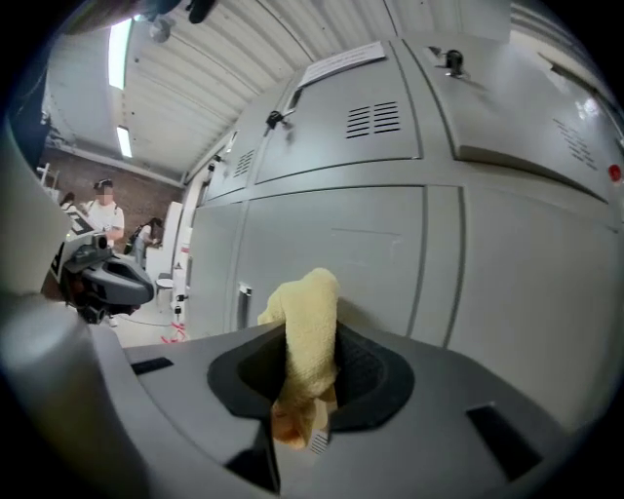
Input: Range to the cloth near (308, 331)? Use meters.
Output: 0.080
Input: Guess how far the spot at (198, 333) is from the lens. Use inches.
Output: 12.6
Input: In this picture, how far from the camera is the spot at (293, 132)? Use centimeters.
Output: 22.0
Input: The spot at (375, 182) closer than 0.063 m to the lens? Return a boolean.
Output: false
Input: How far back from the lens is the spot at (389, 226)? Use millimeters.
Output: 120
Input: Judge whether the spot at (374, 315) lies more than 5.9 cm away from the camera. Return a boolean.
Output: true
